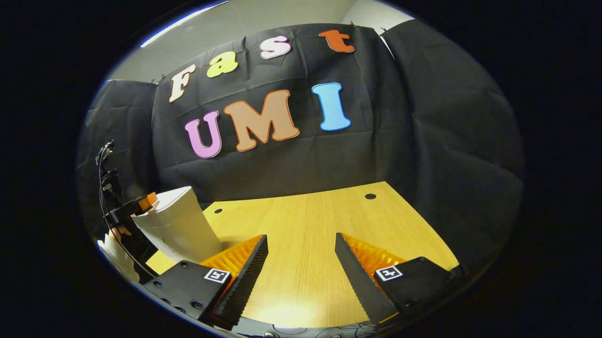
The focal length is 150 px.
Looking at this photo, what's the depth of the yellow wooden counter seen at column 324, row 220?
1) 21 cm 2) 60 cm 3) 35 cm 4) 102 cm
2)
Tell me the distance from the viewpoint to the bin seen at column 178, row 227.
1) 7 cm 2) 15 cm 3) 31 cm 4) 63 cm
3)
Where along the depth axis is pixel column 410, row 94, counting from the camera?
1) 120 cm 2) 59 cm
2)
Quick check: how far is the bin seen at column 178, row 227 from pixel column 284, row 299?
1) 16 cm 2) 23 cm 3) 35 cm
3)
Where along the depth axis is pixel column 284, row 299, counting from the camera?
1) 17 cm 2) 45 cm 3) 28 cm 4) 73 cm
3)
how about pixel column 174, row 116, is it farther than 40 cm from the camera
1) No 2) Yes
2)
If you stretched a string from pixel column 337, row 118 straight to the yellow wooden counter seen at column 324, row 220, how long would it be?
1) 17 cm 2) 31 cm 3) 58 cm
3)
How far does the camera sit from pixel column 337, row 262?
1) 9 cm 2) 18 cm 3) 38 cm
3)
